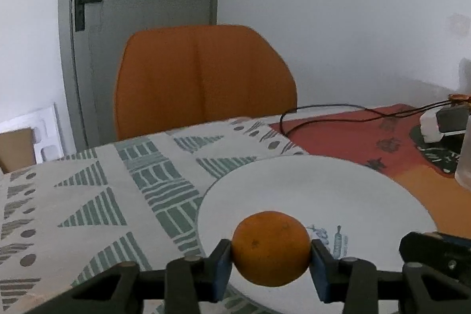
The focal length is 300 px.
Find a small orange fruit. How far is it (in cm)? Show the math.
Location: (269, 243)
Opposite edges: (231, 249), (309, 249)
Span in pixels = 309 - 231 = 78 px
Actual span ≈ 3.5 cm
Depth = focal length · actual span / span in pixels = 300 · 3.5 / 78 = 13.5 cm
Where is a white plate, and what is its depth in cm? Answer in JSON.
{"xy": [333, 194], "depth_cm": 30.4}
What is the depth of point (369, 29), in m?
0.79
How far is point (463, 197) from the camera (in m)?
0.35
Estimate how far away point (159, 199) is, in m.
0.30
